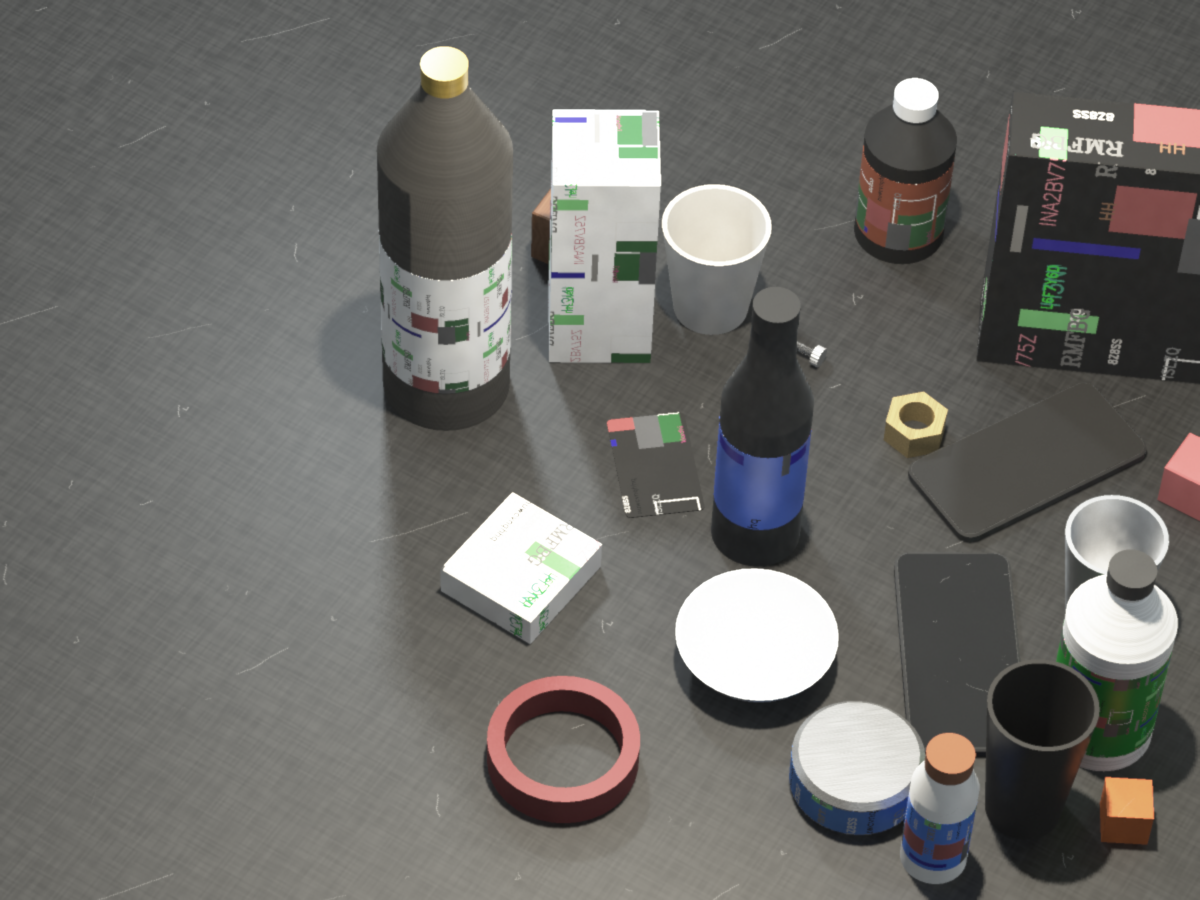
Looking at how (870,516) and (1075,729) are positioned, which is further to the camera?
(870,516)

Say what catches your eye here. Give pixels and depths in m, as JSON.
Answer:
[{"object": "bottle", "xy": [905, 177], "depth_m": 2.687}, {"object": "cup", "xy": [714, 255], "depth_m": 2.724}]

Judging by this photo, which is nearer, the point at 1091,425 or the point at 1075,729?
the point at 1075,729

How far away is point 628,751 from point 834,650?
0.15 meters

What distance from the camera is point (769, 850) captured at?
8.006 feet

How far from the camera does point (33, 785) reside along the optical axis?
8.059ft

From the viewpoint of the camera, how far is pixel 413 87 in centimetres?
285.5

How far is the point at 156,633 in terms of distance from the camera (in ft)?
8.31

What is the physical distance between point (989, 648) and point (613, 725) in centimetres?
25.6

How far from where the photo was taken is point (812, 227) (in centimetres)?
277.7

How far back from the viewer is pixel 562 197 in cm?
255.9

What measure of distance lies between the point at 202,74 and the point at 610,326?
40.8 cm

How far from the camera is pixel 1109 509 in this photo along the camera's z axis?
252.7cm

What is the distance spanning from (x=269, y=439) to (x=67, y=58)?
0.40 meters

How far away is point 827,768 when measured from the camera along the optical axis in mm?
2439

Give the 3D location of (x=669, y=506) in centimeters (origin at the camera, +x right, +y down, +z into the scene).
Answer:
(4.7, 3.8, 261.2)

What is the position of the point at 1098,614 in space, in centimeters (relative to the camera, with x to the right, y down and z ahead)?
(30.8, 10.2, 239.3)
